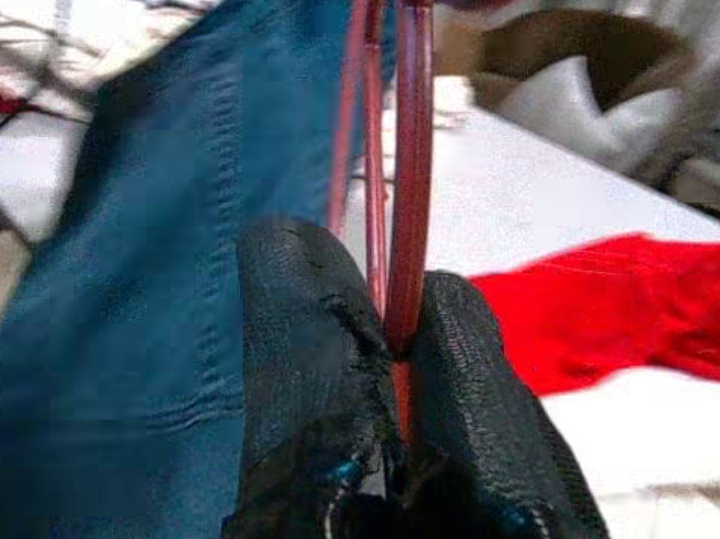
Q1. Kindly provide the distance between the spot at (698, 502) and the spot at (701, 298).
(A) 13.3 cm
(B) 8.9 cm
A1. (A) 13.3 cm

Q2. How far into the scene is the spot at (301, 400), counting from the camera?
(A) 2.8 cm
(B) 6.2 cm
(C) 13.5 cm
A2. (B) 6.2 cm

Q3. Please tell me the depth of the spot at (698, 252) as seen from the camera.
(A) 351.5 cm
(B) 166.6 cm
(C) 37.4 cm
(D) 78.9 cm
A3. (C) 37.4 cm

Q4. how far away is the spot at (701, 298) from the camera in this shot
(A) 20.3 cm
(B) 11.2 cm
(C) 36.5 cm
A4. (C) 36.5 cm

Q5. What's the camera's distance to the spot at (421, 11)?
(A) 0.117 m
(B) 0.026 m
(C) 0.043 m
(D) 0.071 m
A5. (D) 0.071 m

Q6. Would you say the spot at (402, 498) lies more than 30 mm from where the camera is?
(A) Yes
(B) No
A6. (A) Yes

